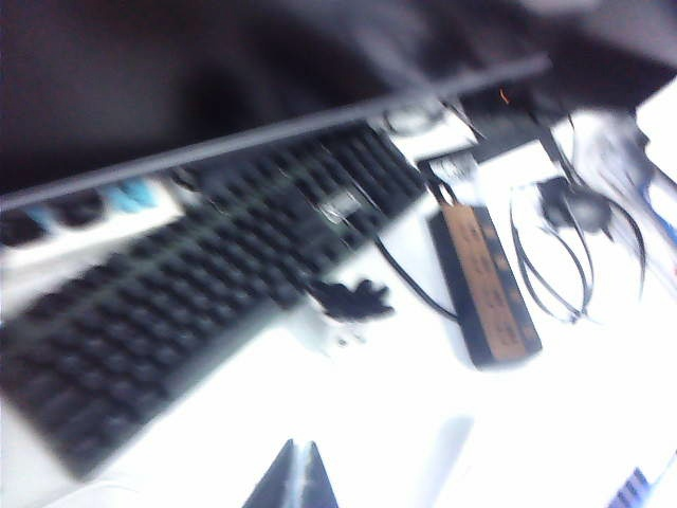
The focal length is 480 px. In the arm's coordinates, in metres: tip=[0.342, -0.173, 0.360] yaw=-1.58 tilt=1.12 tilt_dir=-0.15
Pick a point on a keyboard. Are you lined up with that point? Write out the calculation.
Keyboard: at (111, 346)
Spot straight below the gripper: below the image
Gap right in the image: about -0.095 m
Gap up in the image: about 0.120 m
Image right, in the arm's axes = (cos(yaw), sin(yaw)) = (cos(-1.58), sin(-1.58)) = (-0.009, -1.000)
Image up, in the arm's axes = (-sin(yaw), cos(yaw)) = (1.000, -0.009)
Move = gap right * image right + gap up * image up = -0.095 * (-0.009, -1.000) + 0.120 * (1.000, -0.009) = (0.121, 0.094) m
Target = tip + move = (0.342, -0.173) + (0.121, 0.094) = (0.463, -0.079) m
Length of the move = sqrt(0.121^2 + 0.094^2) = 0.153 m
Lined up (within 0.02 m)? 0.153 >= 0.02, so no
